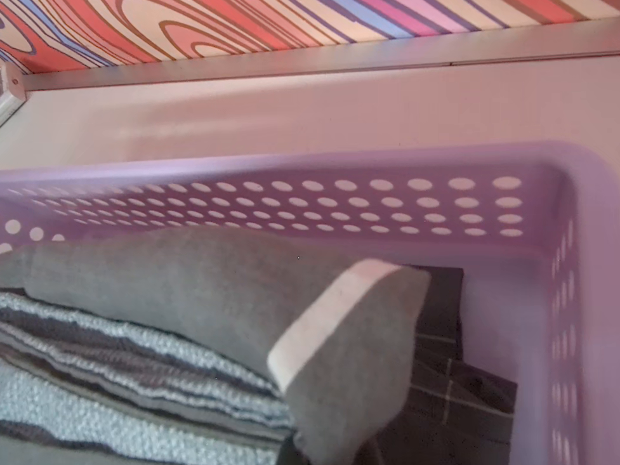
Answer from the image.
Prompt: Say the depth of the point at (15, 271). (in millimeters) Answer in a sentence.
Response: The range from the camera to the point at (15, 271) is 167 millimeters.

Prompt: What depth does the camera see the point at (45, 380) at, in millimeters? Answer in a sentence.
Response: In this image, the depth of the point at (45, 380) is roughly 148 millimeters.

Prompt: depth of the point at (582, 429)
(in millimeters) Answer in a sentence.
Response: The z-distance from the camera to the point at (582, 429) is 103 millimeters.

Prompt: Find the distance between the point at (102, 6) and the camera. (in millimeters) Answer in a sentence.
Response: The distance from the camera to the point at (102, 6) is 344 millimeters.

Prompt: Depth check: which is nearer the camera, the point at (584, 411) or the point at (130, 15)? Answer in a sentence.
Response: In the comparison between the point at (584, 411) and the point at (130, 15), the closer to the camera is the point at (584, 411).

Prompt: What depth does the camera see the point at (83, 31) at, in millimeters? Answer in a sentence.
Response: The scene depth at the point at (83, 31) is 383 millimeters.

